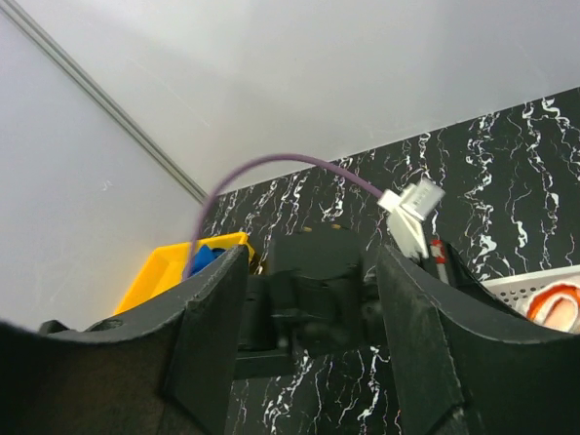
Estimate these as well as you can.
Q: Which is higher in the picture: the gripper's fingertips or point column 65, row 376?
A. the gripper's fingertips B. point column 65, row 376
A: A
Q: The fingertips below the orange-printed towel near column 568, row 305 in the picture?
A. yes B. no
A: B
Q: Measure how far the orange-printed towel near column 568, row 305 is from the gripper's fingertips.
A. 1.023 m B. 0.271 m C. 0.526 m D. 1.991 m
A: B
